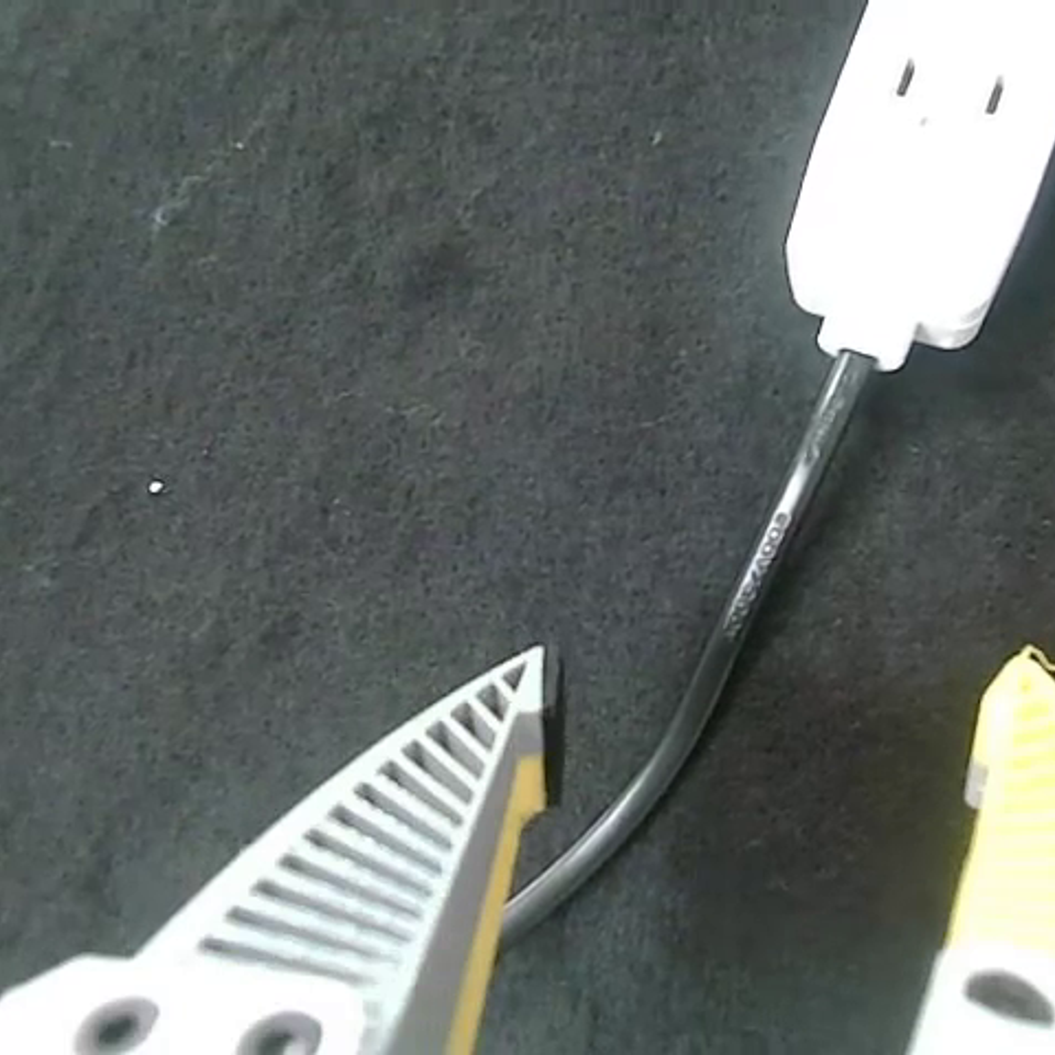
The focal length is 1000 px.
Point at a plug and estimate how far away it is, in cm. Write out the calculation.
Pixel: (930, 152)
Edge pixels: (823, 127), (1034, 201)
Apparent size = sqrt((1034 - 823)**2 + (201 - 127)**2) = 224 px
True size ~ 3.0 cm
Distance from the camera = focal length * true size / apparent size = 1000 * 3.0 / 224 = 13.4 cm
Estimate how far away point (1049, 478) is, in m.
0.141
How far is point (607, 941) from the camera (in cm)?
14.4
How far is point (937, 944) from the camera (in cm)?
13.4
